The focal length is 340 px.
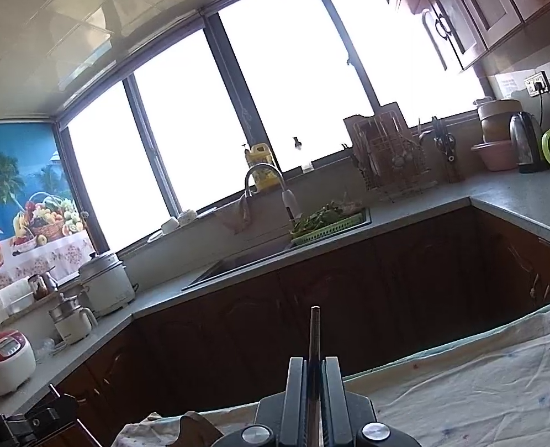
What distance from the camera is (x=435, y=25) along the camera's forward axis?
1.235 metres

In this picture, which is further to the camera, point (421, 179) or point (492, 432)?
point (421, 179)

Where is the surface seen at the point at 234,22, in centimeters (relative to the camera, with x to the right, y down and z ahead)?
(-26.7, -122.9, 180.6)

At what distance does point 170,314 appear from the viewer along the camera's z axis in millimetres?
1322

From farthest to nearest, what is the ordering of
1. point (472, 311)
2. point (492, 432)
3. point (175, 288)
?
point (175, 288) → point (472, 311) → point (492, 432)

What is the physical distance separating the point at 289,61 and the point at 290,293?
1.317 metres

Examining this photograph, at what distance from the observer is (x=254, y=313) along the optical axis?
123.3cm

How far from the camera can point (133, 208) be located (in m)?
2.151

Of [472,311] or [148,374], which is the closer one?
[472,311]

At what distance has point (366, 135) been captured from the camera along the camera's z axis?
1385mm

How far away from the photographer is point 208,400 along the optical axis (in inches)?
54.12

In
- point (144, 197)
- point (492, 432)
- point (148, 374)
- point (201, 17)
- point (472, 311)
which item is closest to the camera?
point (492, 432)

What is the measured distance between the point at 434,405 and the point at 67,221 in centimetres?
232.7

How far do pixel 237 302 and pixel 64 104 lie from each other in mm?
2076

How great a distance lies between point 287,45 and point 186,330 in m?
1.577

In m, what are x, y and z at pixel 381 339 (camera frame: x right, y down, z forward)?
(0.384, 0.415, 1.138)

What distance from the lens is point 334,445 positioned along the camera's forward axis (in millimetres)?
69

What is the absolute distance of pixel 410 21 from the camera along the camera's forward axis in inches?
58.33

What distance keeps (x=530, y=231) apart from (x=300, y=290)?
2.583ft

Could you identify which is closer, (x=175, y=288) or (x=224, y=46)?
(x=175, y=288)

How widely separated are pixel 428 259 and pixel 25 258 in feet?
6.658

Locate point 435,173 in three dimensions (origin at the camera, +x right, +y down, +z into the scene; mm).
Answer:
(691, -237, 1360)

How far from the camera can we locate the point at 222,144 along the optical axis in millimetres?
1951
